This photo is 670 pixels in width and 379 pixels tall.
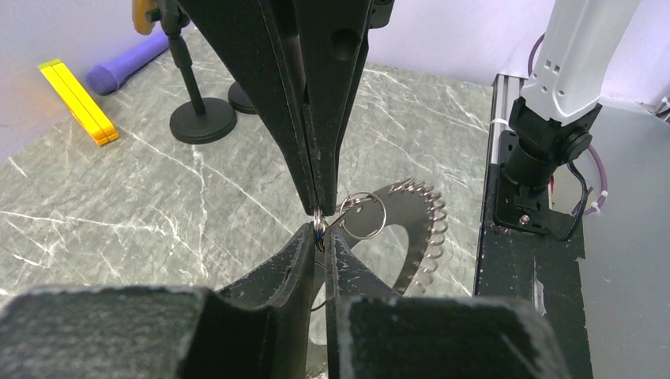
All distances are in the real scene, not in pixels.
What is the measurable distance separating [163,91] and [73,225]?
0.306 m

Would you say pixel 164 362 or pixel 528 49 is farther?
pixel 528 49

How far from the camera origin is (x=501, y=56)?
26.17 inches

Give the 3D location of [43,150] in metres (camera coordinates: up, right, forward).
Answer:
(0.066, -0.464, 0.539)

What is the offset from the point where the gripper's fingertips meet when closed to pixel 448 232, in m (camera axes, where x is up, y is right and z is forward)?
(-0.037, 0.157, 0.302)

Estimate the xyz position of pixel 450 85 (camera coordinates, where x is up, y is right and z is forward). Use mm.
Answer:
(209, 230, 670)

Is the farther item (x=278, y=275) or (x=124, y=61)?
(x=124, y=61)

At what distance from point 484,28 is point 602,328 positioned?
529 mm

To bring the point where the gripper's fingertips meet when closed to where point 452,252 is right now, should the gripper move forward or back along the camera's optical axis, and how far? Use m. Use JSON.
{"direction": "forward", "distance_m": 0.281}

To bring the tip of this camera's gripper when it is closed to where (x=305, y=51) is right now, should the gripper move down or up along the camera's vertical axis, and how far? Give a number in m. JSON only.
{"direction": "up", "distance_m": 0.055}

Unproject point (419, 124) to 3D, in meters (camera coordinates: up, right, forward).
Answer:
(0.117, 0.149, 0.592)

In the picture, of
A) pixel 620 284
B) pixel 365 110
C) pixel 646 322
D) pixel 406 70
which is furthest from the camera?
pixel 406 70

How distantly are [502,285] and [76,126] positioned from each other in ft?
2.295

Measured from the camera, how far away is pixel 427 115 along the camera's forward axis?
608mm

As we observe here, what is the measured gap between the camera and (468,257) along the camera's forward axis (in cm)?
42.6

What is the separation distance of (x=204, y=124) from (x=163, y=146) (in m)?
0.074

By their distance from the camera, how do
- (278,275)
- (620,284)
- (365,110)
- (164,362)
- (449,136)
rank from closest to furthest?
(164,362) < (278,275) < (620,284) < (449,136) < (365,110)

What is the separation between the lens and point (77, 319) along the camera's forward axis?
3.2 cm

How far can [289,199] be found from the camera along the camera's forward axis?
482 mm

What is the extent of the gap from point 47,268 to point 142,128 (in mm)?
263

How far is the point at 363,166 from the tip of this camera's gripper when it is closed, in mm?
383

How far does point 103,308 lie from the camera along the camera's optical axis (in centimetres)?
3.3

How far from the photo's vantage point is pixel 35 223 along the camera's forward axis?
450 millimetres

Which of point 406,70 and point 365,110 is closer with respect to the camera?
point 365,110

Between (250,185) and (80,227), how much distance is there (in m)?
0.227

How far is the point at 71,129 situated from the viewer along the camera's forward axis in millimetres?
571

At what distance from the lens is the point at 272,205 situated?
0.474 meters
